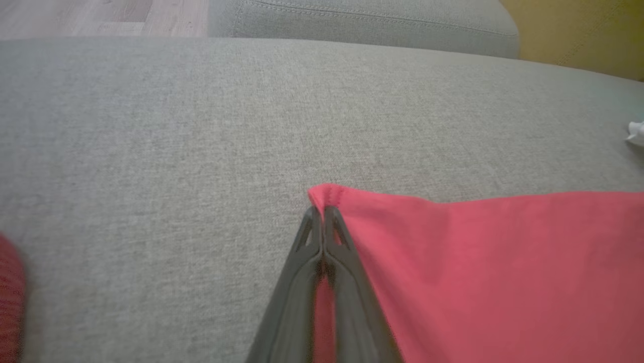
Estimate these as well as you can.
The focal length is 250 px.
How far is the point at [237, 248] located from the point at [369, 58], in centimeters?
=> 18.4
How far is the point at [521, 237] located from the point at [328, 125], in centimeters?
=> 11.5
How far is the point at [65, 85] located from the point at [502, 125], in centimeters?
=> 27.9
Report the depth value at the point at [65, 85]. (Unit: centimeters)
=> 13.3
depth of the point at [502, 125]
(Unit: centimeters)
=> 17.0
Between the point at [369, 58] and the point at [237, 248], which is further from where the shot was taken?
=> point at [369, 58]
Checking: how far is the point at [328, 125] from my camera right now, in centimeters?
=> 14.2
